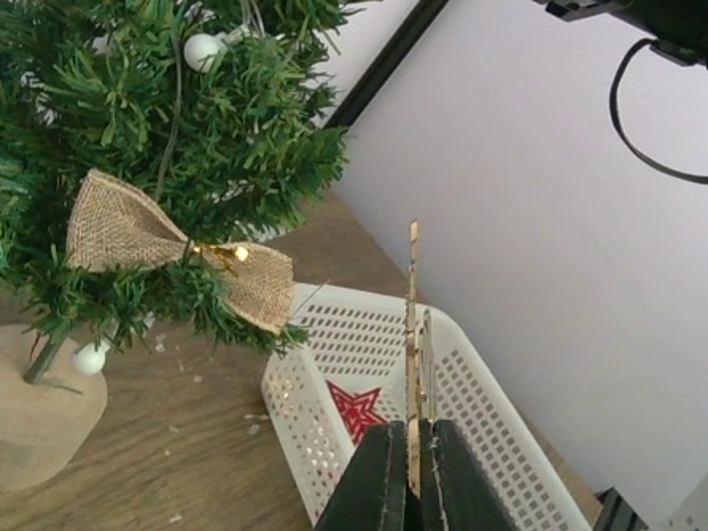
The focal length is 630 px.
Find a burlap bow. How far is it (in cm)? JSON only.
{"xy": [120, 228], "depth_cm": 26.3}
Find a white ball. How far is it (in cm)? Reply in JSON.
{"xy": [201, 51], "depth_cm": 24.9}
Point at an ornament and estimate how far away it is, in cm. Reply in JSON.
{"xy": [357, 409], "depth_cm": 63.0}
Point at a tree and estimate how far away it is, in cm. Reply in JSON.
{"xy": [85, 85], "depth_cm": 23.0}
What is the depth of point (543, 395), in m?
0.955
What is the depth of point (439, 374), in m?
0.716
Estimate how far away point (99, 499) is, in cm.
41.7
